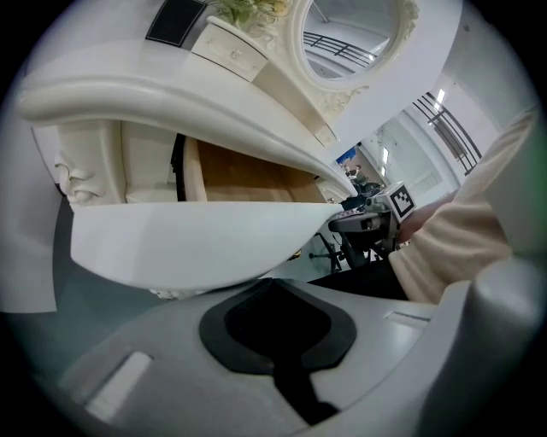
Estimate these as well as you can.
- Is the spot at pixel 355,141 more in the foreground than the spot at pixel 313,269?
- yes
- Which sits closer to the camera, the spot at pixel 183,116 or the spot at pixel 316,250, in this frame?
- the spot at pixel 183,116
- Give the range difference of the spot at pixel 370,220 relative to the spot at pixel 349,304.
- 174 mm
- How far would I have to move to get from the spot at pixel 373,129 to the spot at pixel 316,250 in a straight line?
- 1431 mm
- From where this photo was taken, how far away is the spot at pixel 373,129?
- 819 mm
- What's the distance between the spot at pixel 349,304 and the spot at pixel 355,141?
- 1301 mm
